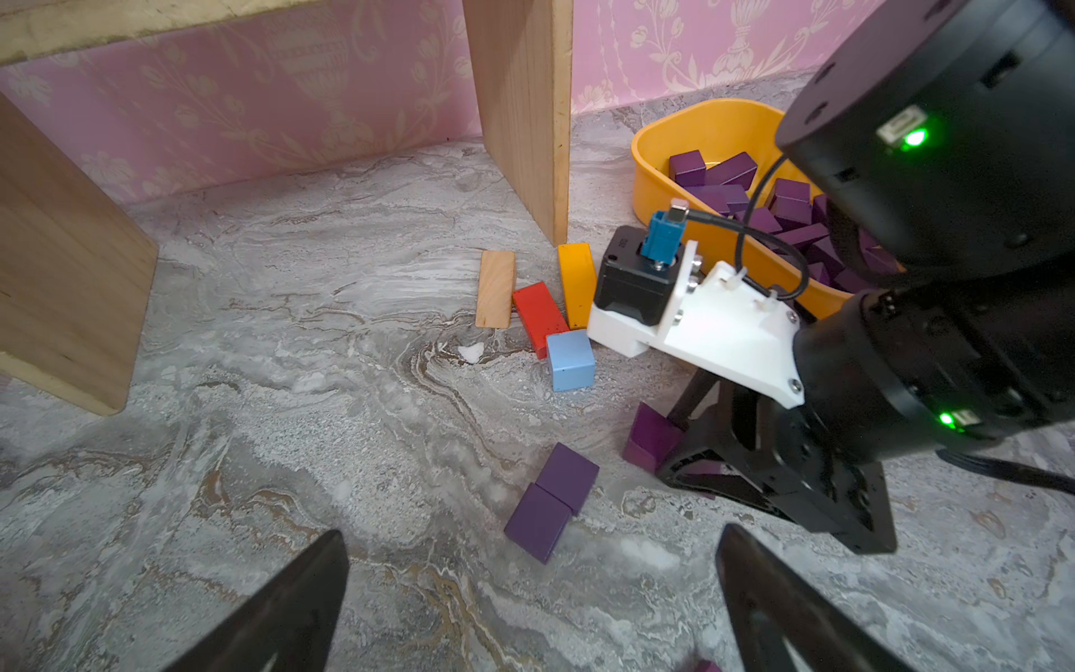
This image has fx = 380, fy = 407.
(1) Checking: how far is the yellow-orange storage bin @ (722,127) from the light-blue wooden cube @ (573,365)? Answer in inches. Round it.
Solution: 12 inches.
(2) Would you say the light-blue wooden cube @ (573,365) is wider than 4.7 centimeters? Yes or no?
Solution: No.
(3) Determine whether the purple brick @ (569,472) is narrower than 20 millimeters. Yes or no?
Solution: No.
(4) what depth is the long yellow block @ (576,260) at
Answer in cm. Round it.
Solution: 34 centimeters.
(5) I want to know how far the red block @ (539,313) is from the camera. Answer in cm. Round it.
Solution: 31 centimeters.
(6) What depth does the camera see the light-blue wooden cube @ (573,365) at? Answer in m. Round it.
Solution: 0.26 meters.
